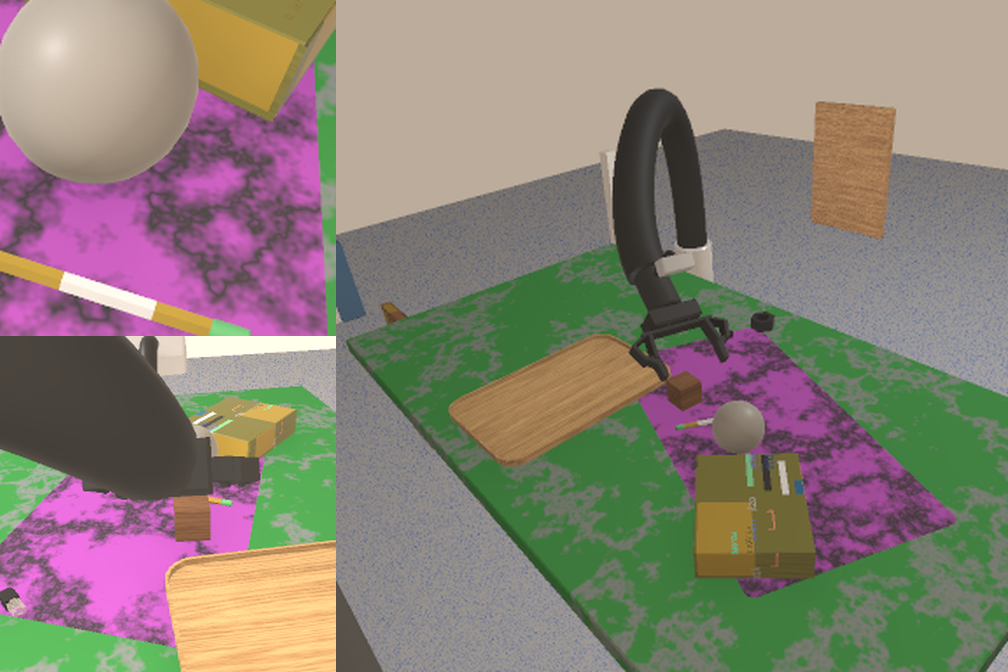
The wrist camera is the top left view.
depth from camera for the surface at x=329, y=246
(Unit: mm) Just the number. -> 251
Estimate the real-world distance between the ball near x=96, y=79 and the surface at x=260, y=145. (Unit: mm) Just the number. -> 101
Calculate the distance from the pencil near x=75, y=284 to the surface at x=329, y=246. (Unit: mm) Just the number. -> 98
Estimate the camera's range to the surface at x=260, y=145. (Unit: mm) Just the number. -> 278
